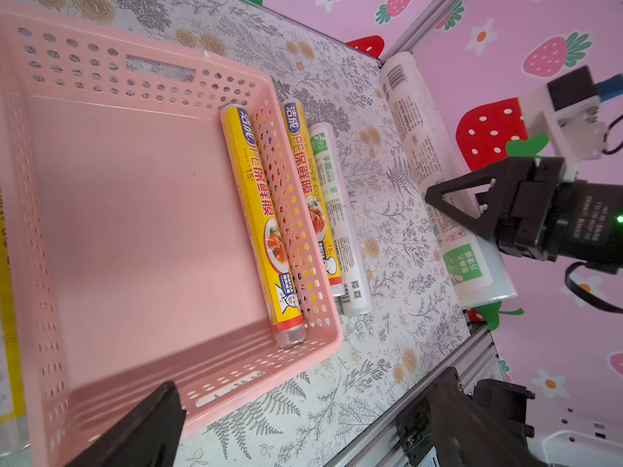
Query: In the camera's view, which way, left or right, should the white plastic wrap roll at 356,302 be pushed to move it toward the gripper?
Result: left
Query: Bucketing x into two bins where bin 0 is the right half, which does the part of the pink basket at 141,300 fall in, column 0 or column 1?
Result: column 1
